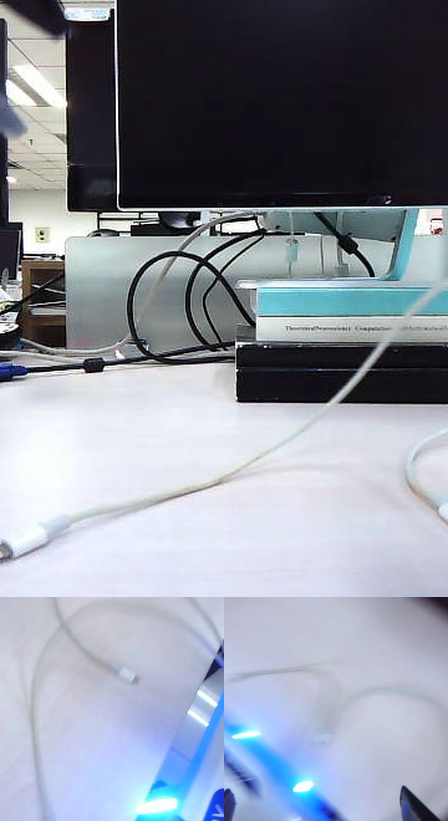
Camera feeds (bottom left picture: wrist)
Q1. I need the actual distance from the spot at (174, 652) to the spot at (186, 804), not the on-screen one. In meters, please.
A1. 0.169

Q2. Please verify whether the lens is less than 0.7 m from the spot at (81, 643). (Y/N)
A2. Y

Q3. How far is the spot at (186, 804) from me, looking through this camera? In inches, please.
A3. 13.6

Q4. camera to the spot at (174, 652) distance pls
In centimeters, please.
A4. 39.8

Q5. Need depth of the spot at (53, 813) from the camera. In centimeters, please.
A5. 29.4

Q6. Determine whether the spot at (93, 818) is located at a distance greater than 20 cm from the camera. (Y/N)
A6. Y

